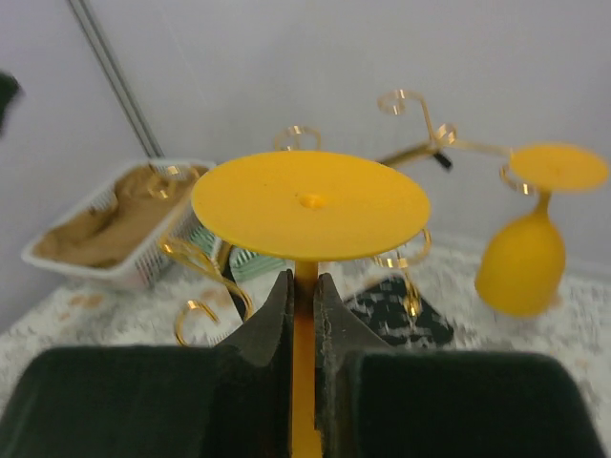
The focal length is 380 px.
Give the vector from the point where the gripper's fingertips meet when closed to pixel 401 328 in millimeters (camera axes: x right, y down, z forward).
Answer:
(131, 116, 378)

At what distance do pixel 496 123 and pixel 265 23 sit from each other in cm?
37.2

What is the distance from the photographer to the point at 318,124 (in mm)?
650

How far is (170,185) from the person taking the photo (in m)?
0.867

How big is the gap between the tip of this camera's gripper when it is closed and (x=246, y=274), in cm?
54.7

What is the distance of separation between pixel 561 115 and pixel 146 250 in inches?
25.65

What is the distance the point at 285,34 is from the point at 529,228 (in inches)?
17.37

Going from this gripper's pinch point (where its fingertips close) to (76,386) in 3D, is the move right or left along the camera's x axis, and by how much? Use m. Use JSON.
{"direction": "left", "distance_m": 0.020}

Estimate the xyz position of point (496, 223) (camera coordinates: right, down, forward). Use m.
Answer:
(0.307, -0.016, 0.608)

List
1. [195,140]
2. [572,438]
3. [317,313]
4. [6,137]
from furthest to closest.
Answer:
[195,140], [6,137], [317,313], [572,438]

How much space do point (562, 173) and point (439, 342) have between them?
277mm

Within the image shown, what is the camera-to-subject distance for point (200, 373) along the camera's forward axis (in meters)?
0.033

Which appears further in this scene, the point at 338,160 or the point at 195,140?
the point at 195,140

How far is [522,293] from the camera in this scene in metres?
0.386

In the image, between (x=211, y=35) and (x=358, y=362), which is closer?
(x=358, y=362)

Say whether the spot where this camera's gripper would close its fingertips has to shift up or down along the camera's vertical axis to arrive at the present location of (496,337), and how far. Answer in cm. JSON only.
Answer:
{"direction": "down", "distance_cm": 12.5}

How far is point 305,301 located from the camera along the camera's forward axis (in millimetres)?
111

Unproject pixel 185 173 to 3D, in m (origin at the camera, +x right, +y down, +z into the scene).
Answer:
(-0.280, -0.137, 0.849)

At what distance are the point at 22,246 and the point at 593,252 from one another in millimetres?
1018

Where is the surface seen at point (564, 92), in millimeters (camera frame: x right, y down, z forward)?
(307, -170, 443)

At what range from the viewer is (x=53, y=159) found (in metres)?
0.753

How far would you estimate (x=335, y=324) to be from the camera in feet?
0.299

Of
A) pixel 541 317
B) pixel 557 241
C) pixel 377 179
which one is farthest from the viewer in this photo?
pixel 541 317

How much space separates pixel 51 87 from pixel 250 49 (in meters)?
0.421

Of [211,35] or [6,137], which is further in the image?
[6,137]

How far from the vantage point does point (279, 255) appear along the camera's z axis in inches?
3.69

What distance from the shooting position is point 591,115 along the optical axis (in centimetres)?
44.6
